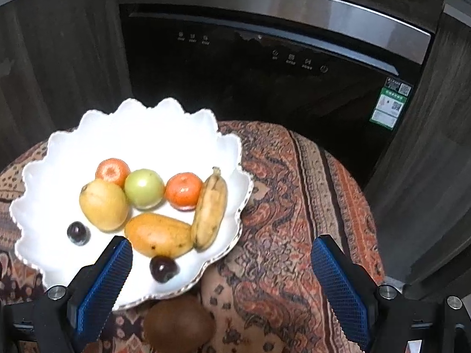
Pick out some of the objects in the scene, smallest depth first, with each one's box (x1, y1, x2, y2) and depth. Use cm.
- yellow mango: [124, 213, 193, 258], 25.0 cm
- yellow pear: [79, 178, 130, 232], 25.6 cm
- banana: [191, 167, 227, 251], 26.5 cm
- green apple: [124, 169, 165, 210], 28.4 cm
- white scalloped bowl: [10, 98, 253, 310], 36.3 cm

